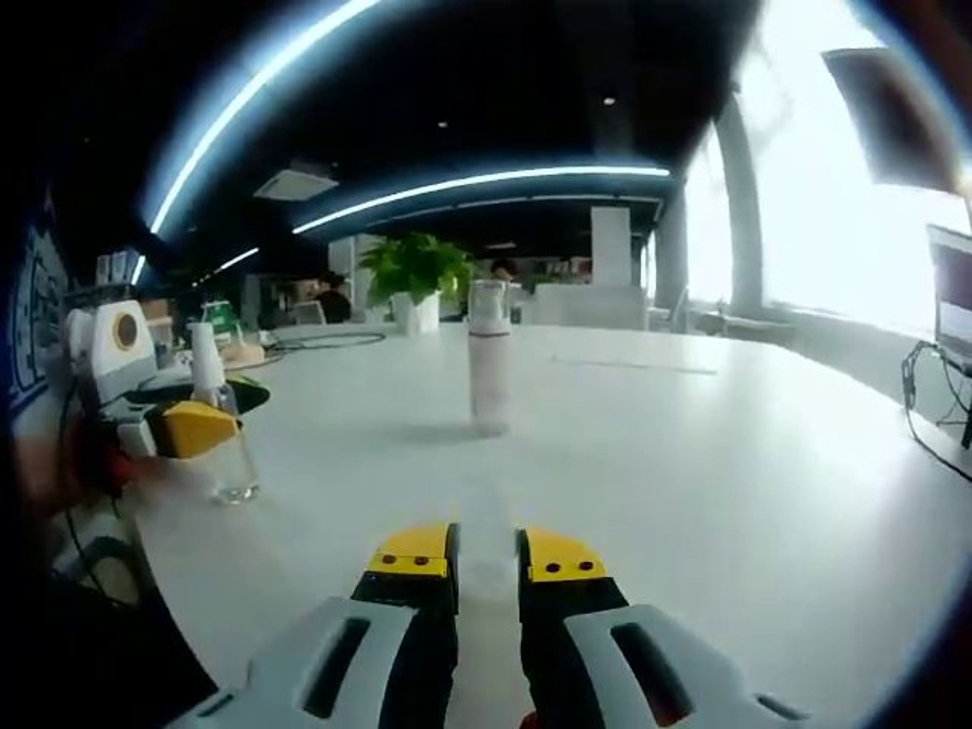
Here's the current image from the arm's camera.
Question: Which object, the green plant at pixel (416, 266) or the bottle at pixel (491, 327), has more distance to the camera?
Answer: green plant

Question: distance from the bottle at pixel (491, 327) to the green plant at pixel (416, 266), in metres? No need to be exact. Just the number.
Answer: 0.71

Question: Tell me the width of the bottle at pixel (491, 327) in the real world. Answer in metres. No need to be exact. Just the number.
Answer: 0.03

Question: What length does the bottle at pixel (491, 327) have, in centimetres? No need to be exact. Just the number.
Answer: 12

